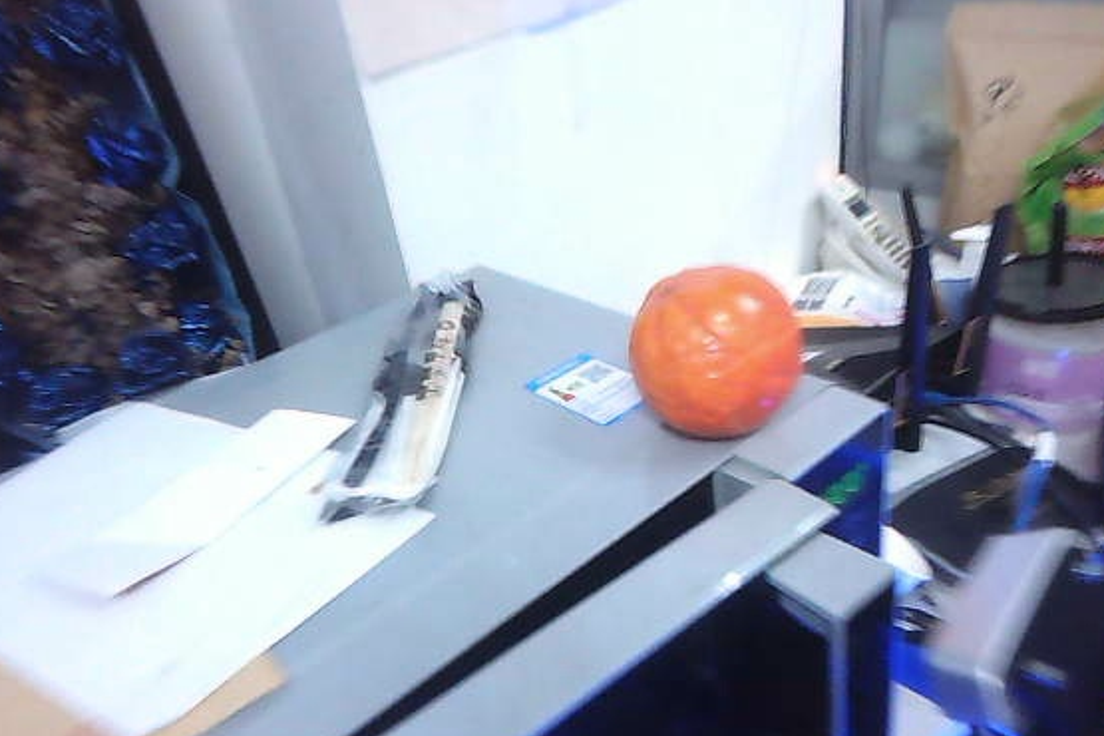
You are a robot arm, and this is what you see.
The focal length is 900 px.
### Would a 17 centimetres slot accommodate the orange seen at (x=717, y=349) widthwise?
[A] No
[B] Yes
[B] Yes

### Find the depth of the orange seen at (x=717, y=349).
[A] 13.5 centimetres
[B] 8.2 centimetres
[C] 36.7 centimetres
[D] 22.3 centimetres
[C] 36.7 centimetres

